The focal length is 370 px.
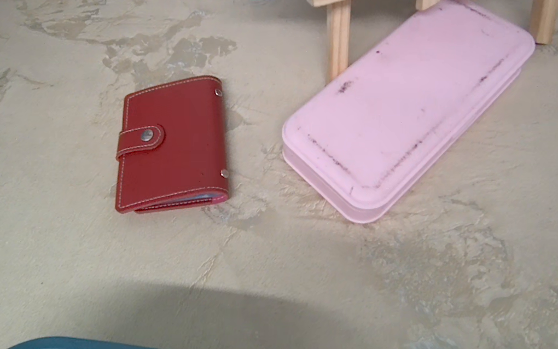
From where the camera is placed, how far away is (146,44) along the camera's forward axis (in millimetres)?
360

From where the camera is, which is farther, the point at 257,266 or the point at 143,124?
the point at 143,124

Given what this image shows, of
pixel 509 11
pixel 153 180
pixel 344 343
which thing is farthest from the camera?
pixel 509 11

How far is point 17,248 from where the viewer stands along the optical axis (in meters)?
0.261

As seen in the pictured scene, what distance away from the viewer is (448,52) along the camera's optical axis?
11.19 inches

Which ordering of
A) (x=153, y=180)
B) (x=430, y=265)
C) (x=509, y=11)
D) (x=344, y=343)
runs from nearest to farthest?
(x=344, y=343)
(x=430, y=265)
(x=153, y=180)
(x=509, y=11)

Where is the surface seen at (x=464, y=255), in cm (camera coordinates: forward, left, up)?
(24.0, -11.9, -4.9)

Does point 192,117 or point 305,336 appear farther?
point 192,117

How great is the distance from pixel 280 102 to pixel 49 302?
0.713ft

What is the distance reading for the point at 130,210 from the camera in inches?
10.03

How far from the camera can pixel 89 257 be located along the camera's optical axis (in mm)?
254

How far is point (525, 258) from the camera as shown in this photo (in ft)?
0.775

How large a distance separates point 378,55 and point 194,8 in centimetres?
20.4

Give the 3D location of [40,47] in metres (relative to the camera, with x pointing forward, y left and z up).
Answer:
(0.369, 0.241, 0.119)

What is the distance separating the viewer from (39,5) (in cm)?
40.4

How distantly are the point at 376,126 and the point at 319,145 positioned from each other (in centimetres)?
4.1

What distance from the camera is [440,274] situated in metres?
0.235

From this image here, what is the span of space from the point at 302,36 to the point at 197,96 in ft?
0.392

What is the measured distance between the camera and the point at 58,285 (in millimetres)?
246

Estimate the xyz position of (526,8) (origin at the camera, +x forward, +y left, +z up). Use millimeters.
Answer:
(349, -230, 144)

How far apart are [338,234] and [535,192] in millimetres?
139

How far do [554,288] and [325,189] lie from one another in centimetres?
14.8

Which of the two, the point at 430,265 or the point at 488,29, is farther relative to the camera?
the point at 488,29
